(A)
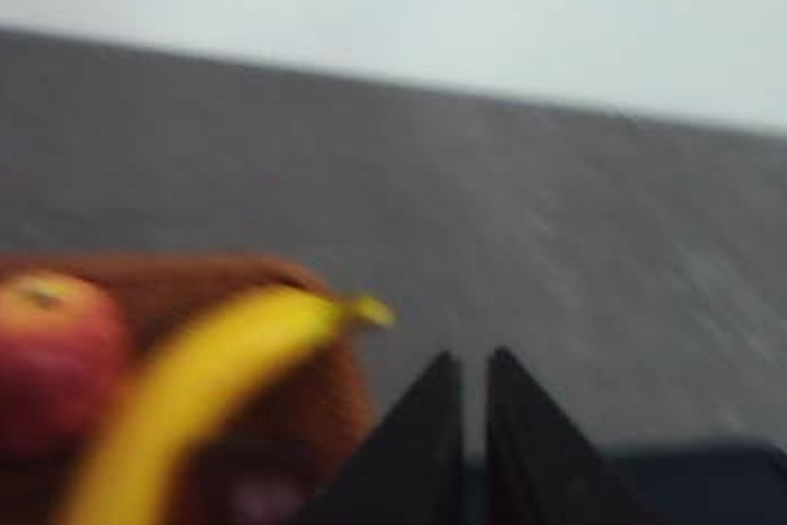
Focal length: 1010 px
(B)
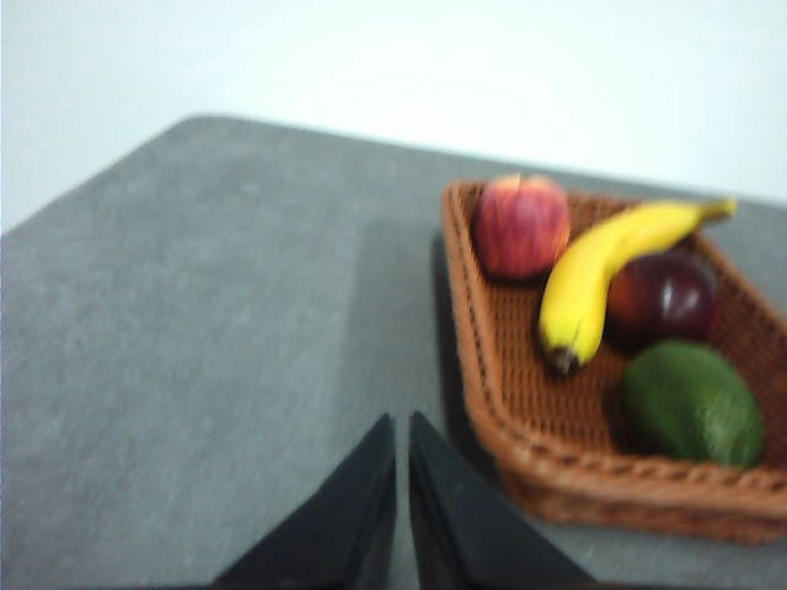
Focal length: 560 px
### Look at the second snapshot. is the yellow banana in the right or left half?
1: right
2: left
1

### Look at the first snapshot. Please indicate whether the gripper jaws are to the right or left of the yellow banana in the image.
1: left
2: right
2

